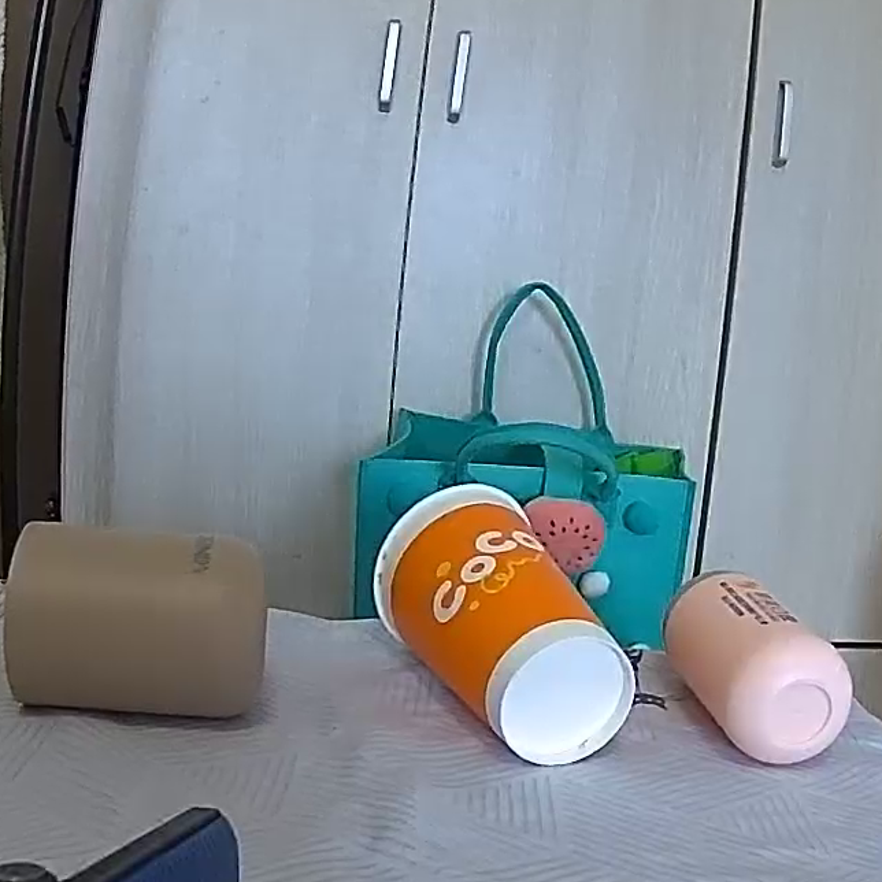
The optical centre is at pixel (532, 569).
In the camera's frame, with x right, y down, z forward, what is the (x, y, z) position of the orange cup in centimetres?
(-3.8, 0.3, 43.2)
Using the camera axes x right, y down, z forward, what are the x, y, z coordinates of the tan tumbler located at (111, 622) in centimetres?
(-17.2, 1.4, 36.5)
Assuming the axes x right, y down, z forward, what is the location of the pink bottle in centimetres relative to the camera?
(8.6, 3.9, 41.9)
